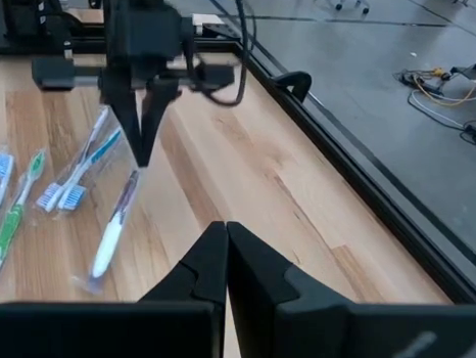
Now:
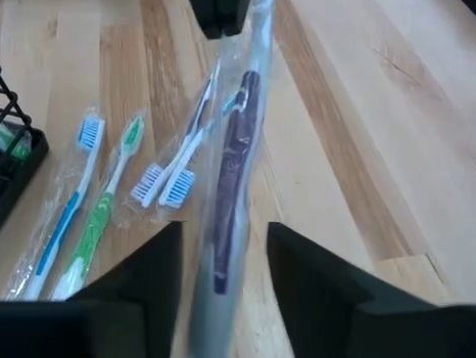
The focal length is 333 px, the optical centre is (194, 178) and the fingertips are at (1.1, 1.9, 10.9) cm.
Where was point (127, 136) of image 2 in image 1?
[33, 165]
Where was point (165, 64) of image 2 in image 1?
[60, 119]
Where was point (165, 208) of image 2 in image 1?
[63, 210]
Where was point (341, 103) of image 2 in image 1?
[185, 143]
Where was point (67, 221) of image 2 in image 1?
out of view
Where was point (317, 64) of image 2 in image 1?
[170, 119]
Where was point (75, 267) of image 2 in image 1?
out of view
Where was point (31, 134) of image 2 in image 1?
out of view
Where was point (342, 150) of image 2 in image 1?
[185, 171]
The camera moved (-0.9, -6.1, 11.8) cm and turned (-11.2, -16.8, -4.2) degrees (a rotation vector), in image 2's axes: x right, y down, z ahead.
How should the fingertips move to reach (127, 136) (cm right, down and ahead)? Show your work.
Same point in image 1: (33, 165)
Lens distortion: small
With the camera's turn undone = (33, 165) rotated by (11.2, 16.8, 4.2) degrees = (142, 95)
Shift in y = 95 - 136 = -41 px
Pixels from centre = 95 - 178 = -83 px
Depth = (focal length * move down - pixels from centre * move ahead) / shift = (333 * (-6.1) - (-83) * 11.8) / (-41) = (-2031.3 - (-979.4)) / (-41) = -1051.9 / (-41) = 25.7 cm
Right of the camera = (x - centre x) * depth / focal length = (127 - 194) * 25.7 / 333 = -5.2 cm
Down from the camera = (y - centre y) * depth / focal length = (136 - 178) * 25.7 / 333 = -3.2 cm
Offset = (right, down, depth) - fingertips = (-5.2, -3.2, 25.7) - (1.1, 1.9, 10.9) = (-6.3, -5.1, 14.8) cm
Between the fingers? no
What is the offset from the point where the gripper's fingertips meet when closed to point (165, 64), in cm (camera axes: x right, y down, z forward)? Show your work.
Same point in image 1: (60, 119)
Lens distortion: small, but the shift is too small to rely on once the turn is undone
Depth: about 31.1 cm
Right of the camera = (x - centre x) * depth / focal length = (165 - 194) * 31.1 / 333 = -2.7 cm
Down from the camera = (y - centre y) * depth / focal length = (64 - 178) * 31.1 / 333 = -10.6 cm
Offset = (right, down, depth) - fingertips = (-2.7, -10.6, 31.1) - (1.1, 1.9, 10.9) = (-3.8, -12.5, 20.2) cm
Between the fingers? no
